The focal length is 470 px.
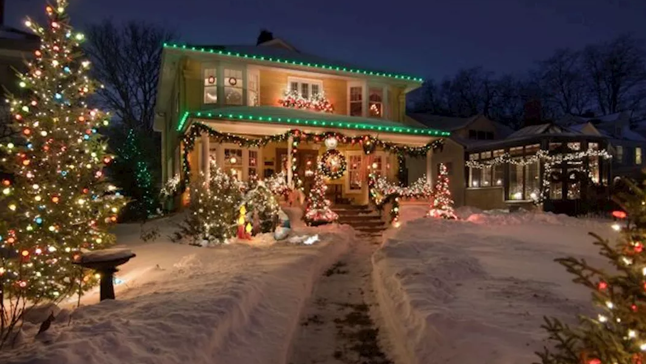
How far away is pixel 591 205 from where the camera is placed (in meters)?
21.5

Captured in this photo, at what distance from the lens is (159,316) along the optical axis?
559 centimetres

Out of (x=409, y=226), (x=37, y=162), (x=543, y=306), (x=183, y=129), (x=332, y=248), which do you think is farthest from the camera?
(x=183, y=129)

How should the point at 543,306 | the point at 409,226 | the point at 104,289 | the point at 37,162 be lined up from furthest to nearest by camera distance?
the point at 409,226 → the point at 37,162 → the point at 104,289 → the point at 543,306

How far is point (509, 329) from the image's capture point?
521cm

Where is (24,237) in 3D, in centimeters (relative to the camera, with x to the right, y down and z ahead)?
(-527, 98, 837)

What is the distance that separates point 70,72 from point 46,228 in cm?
314

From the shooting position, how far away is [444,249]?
11121 millimetres

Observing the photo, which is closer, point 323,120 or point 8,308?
point 8,308

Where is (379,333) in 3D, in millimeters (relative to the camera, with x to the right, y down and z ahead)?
(795, 2109, 6474)

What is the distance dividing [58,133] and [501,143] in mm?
24344

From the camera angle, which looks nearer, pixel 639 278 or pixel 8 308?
pixel 639 278

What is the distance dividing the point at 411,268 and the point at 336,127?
31.2ft

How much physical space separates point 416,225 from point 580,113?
132 feet

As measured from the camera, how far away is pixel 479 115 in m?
34.4

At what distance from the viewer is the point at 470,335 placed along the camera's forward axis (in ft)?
16.6

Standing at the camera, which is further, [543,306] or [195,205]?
[195,205]

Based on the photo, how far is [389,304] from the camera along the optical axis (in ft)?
23.5

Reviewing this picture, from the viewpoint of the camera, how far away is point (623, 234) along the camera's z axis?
3061mm

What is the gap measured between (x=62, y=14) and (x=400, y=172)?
47.7 ft

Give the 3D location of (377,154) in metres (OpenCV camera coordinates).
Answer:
(2.43, -1.22, 20.78)

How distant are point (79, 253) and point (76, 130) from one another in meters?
2.34

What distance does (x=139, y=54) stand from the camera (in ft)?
116
